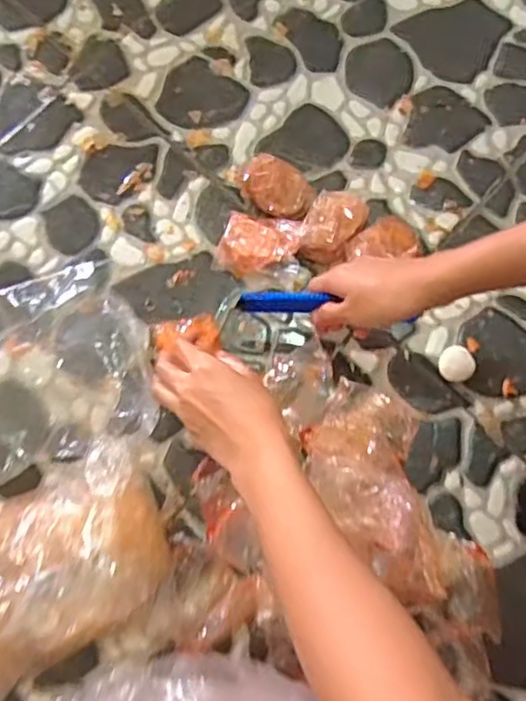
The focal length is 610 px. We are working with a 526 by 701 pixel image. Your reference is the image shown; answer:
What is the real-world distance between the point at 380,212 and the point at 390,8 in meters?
0.230

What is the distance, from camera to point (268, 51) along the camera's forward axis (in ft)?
2.079

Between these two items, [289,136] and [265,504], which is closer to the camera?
[265,504]

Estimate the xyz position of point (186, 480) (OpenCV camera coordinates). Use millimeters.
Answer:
(-69, 118, 560)

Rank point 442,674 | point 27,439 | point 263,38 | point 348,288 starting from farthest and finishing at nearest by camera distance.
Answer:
point 263,38 → point 27,439 → point 348,288 → point 442,674

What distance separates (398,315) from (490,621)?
0.271 metres

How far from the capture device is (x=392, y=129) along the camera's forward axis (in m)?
0.613

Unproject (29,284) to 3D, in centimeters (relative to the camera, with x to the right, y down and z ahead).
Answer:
(-20.5, -5.9, 54.4)

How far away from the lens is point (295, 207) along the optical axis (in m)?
0.588

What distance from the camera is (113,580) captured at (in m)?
0.439

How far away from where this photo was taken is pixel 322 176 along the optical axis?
0.610 meters

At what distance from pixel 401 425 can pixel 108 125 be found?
0.414 meters

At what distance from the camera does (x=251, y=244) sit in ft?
1.870

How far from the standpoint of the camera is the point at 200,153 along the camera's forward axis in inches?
24.30

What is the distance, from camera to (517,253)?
356 millimetres

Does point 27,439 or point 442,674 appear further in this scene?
point 27,439

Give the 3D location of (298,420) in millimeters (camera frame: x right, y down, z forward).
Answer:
(32, 63, 554)

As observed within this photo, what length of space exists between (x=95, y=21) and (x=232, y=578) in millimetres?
574

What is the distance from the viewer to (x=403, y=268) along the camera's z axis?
41.6cm

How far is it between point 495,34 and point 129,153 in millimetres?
403

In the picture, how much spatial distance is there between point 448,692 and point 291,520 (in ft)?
0.385

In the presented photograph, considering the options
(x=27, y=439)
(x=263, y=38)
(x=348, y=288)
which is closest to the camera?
(x=348, y=288)
